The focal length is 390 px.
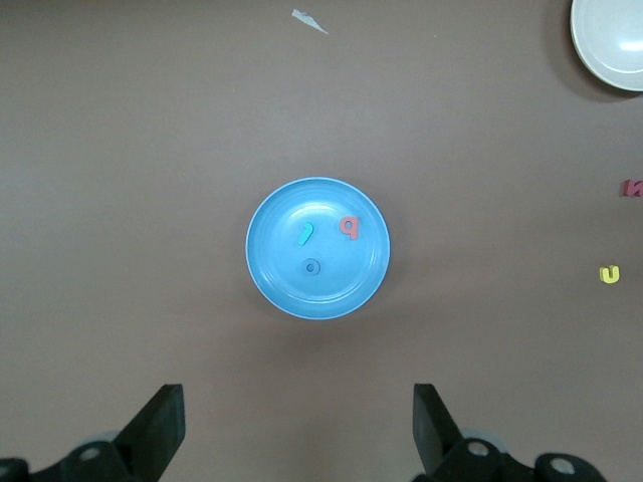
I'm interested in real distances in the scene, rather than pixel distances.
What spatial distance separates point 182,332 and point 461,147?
482 millimetres

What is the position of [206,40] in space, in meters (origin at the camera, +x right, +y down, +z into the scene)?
(-0.159, -0.276, 0.520)

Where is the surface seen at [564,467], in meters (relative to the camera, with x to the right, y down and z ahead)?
(0.058, 0.054, 0.094)

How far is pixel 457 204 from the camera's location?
0.55 m

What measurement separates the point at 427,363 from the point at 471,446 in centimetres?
50.2

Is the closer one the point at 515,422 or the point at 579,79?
the point at 579,79

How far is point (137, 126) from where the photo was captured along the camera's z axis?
0.53 metres

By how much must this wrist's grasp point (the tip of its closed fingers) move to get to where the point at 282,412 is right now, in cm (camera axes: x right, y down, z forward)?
(-5.3, 19.1, 42.5)

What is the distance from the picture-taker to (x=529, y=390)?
1.918ft

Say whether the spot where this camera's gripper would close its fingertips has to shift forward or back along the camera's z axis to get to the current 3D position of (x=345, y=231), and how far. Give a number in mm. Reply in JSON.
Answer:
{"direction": "forward", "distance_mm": 379}

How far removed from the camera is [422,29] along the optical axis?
51.9 centimetres

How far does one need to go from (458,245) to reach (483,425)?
0.28 m

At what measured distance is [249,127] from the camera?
53.5 cm

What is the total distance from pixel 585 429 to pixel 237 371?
53.9 cm

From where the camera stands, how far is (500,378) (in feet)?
1.91

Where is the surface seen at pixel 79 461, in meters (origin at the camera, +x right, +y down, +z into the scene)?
(-0.063, 0.056, 0.100)

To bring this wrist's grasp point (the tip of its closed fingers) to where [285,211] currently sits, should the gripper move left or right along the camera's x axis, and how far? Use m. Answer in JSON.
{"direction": "left", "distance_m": 0.043}

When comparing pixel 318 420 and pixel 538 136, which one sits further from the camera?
pixel 318 420

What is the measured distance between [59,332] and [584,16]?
854mm

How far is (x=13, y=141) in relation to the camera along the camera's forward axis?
537 millimetres

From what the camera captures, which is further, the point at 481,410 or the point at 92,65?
the point at 481,410

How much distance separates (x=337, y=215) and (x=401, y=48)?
0.790ft

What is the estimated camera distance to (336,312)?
0.55 meters

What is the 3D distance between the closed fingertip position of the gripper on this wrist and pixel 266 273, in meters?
0.39

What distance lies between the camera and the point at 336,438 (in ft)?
1.95
